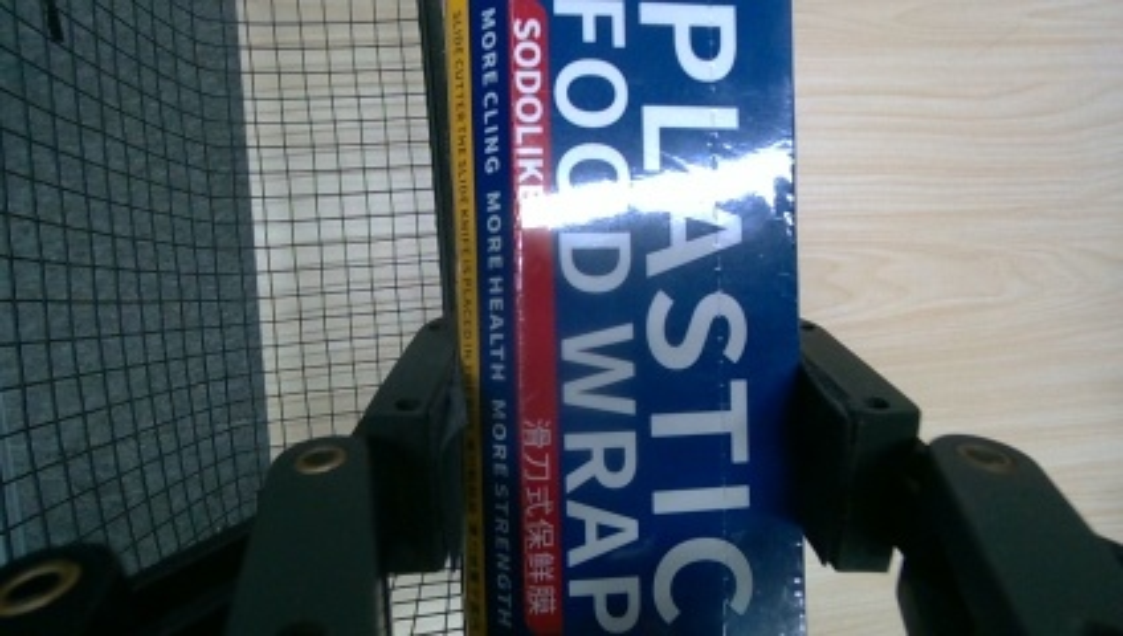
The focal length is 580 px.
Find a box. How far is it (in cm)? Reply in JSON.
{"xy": [621, 99], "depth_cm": 7.9}
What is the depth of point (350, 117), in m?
0.33
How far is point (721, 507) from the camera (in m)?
0.08
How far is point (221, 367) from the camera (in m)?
0.92
